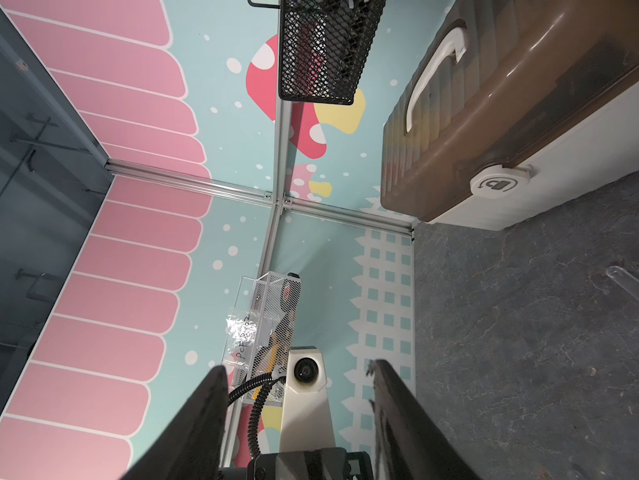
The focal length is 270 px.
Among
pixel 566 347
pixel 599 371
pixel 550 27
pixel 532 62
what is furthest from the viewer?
pixel 566 347

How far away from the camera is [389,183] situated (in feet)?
1.430

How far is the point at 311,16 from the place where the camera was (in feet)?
0.727

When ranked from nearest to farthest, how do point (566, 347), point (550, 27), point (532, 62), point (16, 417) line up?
point (550, 27)
point (532, 62)
point (566, 347)
point (16, 417)

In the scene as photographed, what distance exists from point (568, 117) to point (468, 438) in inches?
18.78

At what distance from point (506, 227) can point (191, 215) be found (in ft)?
2.536

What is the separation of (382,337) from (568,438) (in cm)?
45.1

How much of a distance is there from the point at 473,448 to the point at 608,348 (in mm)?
264

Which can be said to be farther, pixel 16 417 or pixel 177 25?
pixel 16 417

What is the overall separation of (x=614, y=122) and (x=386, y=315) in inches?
24.51

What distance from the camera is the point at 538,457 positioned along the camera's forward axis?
0.373 metres

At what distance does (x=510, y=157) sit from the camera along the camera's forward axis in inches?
12.42

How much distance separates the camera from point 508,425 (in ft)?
1.382

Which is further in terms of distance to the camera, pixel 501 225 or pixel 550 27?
pixel 501 225

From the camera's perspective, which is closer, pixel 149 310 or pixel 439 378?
pixel 439 378

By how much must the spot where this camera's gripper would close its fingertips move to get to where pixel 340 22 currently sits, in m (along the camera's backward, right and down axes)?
(-0.131, 0.024, -0.222)

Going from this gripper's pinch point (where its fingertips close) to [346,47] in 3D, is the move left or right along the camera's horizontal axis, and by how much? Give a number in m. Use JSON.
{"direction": "right", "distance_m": 0.031}

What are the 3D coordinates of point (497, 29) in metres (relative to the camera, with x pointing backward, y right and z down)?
(-0.250, 0.158, -0.176)

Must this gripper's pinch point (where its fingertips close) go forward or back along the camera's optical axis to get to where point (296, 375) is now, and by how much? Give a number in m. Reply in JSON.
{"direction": "forward", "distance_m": 0.151}

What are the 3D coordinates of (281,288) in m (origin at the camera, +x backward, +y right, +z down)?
(-0.668, -0.097, 0.112)

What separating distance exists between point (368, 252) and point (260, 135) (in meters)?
0.462

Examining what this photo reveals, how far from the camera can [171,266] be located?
73.0 cm

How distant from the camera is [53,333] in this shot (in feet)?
2.040

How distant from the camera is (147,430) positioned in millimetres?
604

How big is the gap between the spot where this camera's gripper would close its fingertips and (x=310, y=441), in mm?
168

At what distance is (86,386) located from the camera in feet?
1.982

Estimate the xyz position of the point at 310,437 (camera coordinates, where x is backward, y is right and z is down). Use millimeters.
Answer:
(-227, -9, 153)
